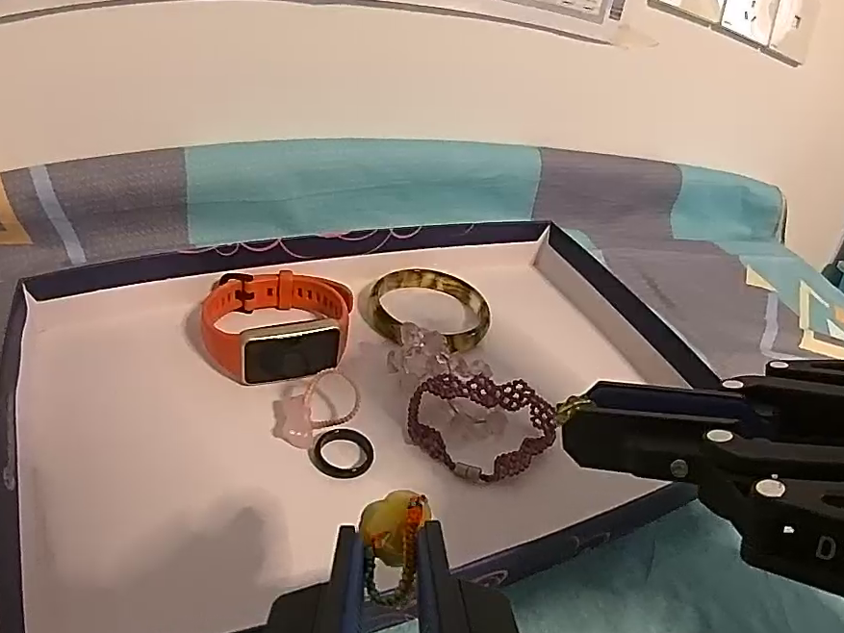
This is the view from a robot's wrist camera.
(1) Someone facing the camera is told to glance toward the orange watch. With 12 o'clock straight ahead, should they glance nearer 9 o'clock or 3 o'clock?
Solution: 3 o'clock
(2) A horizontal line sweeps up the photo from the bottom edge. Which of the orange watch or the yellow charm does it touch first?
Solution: the yellow charm
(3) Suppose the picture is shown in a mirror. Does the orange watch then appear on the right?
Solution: yes
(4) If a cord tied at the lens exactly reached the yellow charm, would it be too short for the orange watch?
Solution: yes
